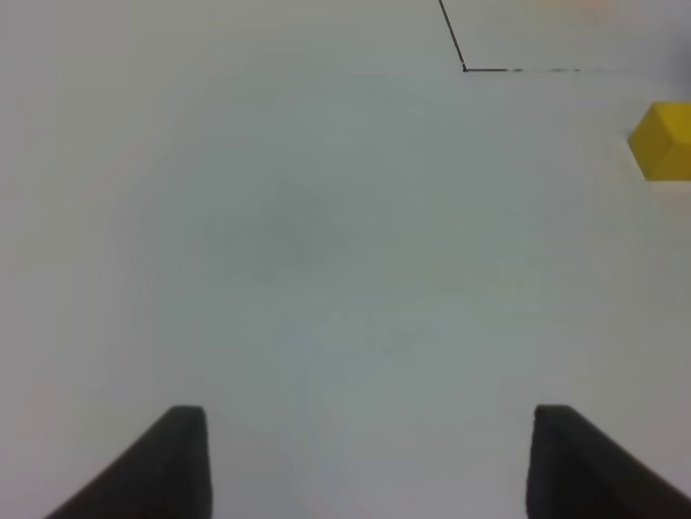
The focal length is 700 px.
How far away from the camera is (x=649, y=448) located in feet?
1.217

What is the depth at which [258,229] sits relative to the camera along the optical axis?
0.423 meters

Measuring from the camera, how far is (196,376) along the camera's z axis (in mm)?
367

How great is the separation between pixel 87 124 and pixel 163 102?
0.167 feet

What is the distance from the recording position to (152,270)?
0.400 meters

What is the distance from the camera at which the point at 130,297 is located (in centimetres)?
38.9

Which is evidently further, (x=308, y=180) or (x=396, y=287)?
(x=308, y=180)

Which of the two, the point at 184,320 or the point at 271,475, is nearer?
the point at 271,475

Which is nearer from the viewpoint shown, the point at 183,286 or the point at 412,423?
the point at 412,423

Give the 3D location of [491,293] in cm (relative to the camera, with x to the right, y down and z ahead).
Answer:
(8.7, 2.0, 41.5)

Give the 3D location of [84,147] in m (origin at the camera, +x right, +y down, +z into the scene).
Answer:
(-0.165, -0.071, 0.445)

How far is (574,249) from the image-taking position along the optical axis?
440 mm

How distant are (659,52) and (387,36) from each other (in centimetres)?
21.9

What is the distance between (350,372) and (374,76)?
0.775 ft

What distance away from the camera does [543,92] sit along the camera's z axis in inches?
20.40

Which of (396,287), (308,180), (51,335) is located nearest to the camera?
(51,335)

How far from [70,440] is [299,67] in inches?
11.70

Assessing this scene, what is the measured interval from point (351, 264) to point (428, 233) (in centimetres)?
5.5

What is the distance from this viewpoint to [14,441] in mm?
340

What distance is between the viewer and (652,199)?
0.470m

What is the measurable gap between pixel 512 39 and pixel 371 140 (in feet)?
0.537

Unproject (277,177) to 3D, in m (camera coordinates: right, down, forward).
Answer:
(-0.044, -0.053, 0.447)

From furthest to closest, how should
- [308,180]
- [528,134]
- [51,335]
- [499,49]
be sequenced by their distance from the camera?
[499,49] → [528,134] → [308,180] → [51,335]
